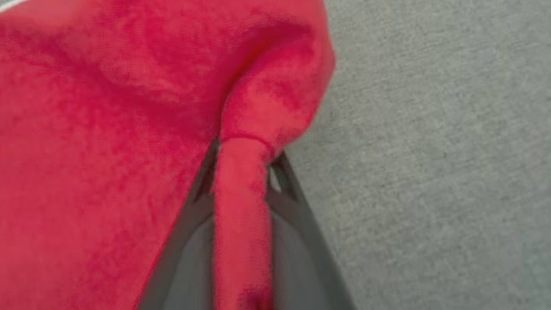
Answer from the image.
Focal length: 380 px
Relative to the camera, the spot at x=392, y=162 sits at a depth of 0.14 meters.
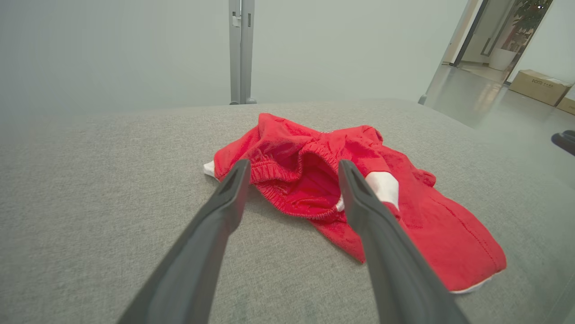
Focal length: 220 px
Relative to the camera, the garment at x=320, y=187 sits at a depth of 0.21 meters.
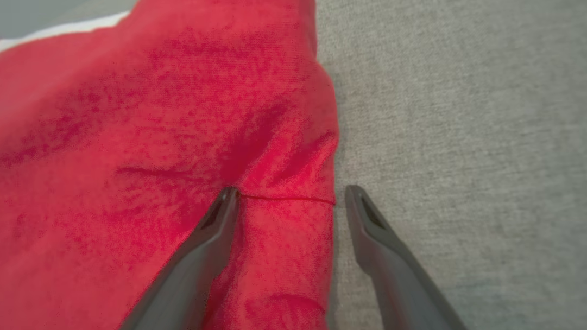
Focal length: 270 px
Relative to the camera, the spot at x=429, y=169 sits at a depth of 0.09 meters.
